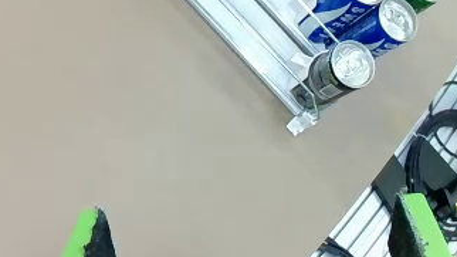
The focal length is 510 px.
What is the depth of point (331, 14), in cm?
58.2
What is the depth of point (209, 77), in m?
0.615
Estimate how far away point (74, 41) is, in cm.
58.6
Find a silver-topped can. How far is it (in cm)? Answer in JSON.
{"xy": [344, 68], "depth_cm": 52.2}
